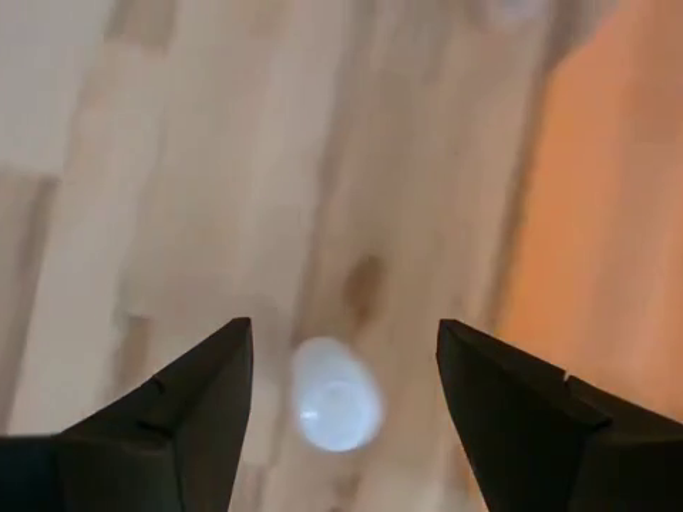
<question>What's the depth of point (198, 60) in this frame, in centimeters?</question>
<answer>Somewhere near 21.7 centimeters.</answer>
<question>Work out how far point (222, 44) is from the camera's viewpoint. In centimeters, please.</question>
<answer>It's roughly 21.8 centimeters from the lens.</answer>
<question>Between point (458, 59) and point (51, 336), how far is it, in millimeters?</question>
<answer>Just about 243 millimeters.</answer>
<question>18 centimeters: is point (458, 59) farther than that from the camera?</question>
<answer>yep</answer>
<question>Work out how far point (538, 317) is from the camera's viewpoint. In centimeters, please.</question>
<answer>Maybe 25.0 centimeters.</answer>
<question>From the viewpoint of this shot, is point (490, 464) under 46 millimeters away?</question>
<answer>nope</answer>
